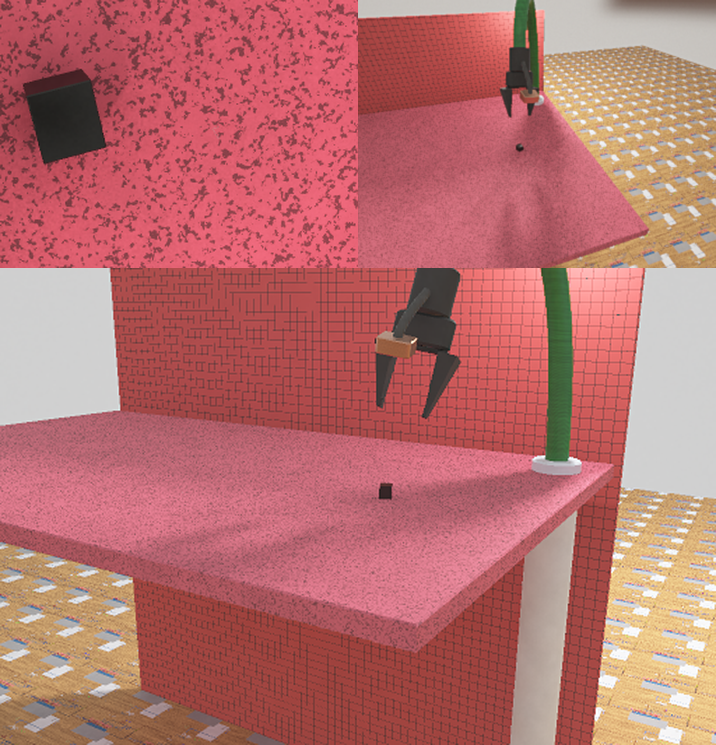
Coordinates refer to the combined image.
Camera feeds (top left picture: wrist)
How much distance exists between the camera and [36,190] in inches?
9.04

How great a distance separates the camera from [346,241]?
0.27 metres

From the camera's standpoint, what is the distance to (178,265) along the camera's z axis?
250mm

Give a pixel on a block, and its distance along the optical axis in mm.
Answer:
(64, 115), 204 mm

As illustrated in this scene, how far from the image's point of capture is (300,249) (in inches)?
10.28
